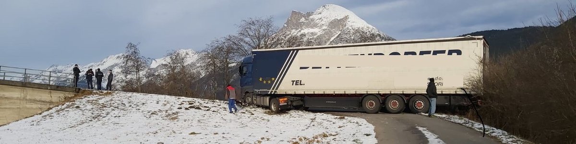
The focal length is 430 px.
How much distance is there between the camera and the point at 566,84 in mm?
7543

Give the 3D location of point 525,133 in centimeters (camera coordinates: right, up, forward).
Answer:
(584, -152, 1051)

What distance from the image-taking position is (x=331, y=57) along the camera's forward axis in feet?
62.2

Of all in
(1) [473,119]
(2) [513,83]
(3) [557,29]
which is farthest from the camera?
(1) [473,119]

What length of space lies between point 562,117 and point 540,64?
1.55 m

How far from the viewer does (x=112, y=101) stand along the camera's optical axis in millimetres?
21156

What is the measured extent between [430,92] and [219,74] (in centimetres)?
3723

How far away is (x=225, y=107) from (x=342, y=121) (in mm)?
7807

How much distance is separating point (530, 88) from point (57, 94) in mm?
21862

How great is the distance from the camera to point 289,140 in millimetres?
10844

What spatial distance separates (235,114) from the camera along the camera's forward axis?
61.9 ft

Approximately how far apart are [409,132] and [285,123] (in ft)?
18.9

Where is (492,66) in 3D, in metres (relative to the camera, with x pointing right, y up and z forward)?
(6.80, 0.18, 14.23)

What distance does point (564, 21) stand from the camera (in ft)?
28.6

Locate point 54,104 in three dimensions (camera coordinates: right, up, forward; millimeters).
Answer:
(-11926, -1683, 21891)

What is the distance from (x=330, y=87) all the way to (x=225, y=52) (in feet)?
93.5

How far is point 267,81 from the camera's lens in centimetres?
2048

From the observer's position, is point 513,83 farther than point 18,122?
No

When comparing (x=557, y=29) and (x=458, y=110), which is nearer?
(x=557, y=29)

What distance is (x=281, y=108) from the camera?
1988 centimetres

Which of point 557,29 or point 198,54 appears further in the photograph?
point 198,54

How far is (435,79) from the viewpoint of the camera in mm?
16938

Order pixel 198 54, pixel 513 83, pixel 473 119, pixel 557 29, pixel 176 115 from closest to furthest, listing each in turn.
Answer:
pixel 557 29 < pixel 513 83 < pixel 473 119 < pixel 176 115 < pixel 198 54
